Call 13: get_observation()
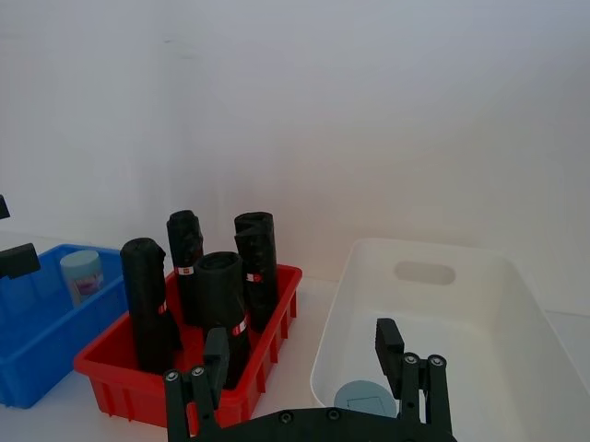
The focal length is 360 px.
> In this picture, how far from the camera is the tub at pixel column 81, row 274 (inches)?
About 19.7in.
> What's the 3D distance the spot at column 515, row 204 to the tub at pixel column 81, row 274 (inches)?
About 23.5in.
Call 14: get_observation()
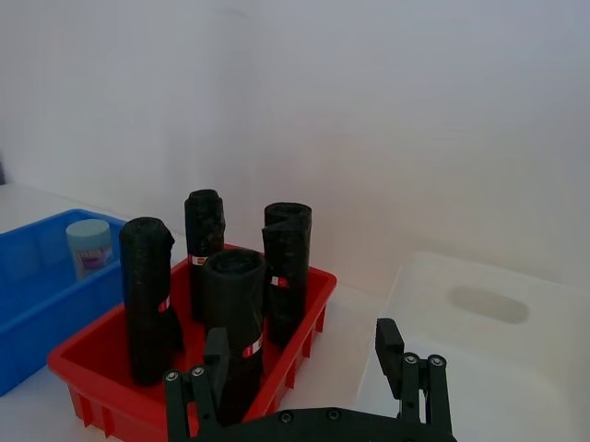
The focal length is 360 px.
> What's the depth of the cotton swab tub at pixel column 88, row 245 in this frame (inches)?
About 17.5in.
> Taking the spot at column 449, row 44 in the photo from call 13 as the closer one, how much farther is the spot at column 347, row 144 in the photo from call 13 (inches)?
About 3.2in.
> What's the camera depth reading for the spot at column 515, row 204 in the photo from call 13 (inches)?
About 18.9in.
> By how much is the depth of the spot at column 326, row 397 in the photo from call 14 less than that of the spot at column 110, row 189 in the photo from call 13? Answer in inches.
12.6in.
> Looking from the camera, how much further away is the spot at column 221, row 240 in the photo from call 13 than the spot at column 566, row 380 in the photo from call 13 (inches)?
About 14.4in.
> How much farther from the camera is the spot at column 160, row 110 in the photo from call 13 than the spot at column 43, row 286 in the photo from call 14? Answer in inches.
4.5in.
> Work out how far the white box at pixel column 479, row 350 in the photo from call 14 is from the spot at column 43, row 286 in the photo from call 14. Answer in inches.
About 21.3in.
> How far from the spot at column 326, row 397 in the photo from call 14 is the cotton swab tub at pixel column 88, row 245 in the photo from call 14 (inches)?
About 13.0in.
